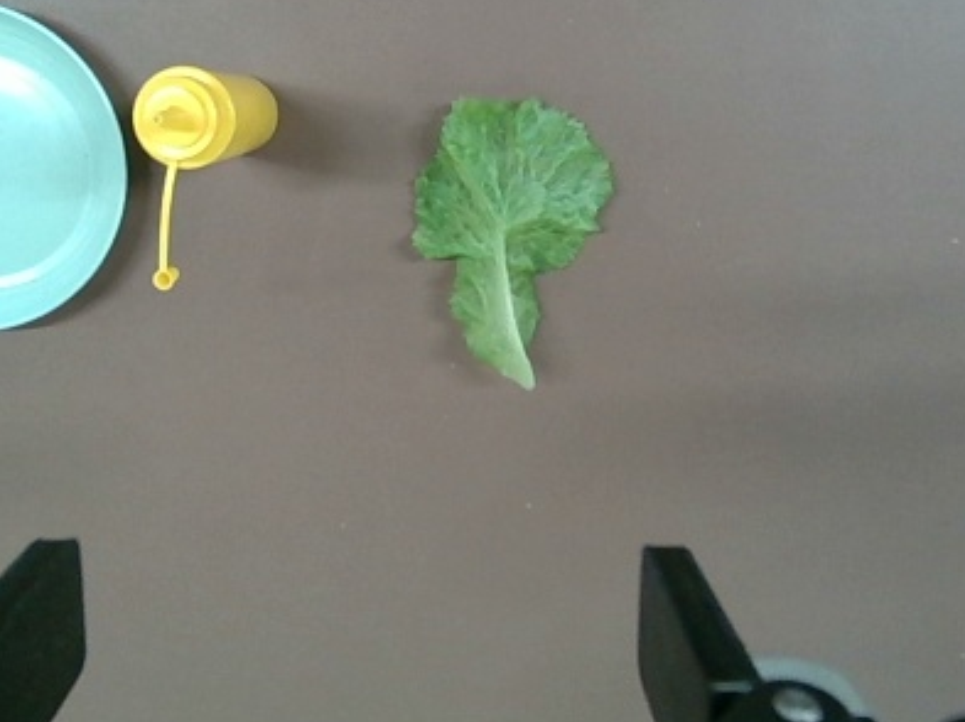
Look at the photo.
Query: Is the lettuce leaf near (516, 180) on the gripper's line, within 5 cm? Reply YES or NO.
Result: NO
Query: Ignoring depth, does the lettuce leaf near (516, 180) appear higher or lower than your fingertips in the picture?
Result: higher
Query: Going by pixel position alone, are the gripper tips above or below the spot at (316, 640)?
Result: above
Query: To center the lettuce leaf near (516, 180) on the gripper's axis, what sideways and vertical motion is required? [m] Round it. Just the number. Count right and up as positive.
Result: [0.06, 0.04]
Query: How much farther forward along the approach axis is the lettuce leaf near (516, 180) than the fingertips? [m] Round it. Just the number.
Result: 0.41
